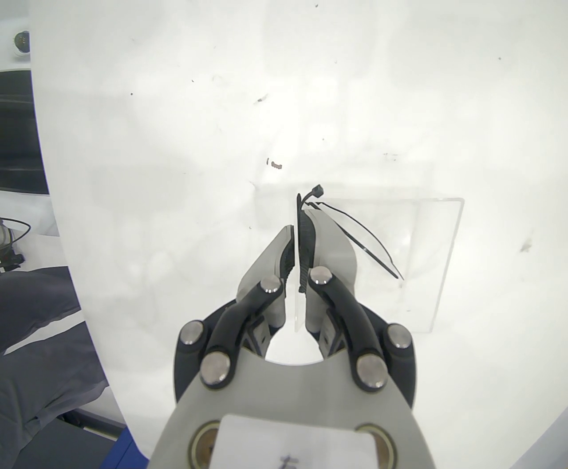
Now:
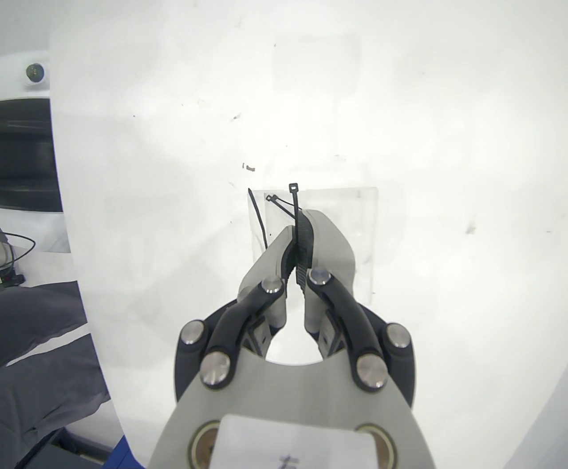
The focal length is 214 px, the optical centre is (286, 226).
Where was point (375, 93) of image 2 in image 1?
[436, 78]
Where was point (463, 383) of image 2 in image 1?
[482, 395]
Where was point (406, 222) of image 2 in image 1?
[452, 235]
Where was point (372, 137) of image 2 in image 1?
[426, 133]
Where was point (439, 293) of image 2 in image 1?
[475, 310]
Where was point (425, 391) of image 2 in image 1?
[443, 401]
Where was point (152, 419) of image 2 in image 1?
[158, 417]
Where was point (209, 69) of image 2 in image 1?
[228, 36]
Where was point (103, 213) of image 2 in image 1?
[98, 211]
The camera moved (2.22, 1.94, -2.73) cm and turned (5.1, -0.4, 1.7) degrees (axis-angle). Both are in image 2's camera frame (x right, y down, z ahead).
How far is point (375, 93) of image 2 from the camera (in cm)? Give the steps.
Match in image 1: (436, 78)
Lens distortion: too large to triangulate
Depth by eye ≈ 15.9 cm
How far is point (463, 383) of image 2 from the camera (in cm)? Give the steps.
Match in image 1: (482, 395)
Lens distortion: too large to triangulate
Depth by eye ≈ 21.3 cm
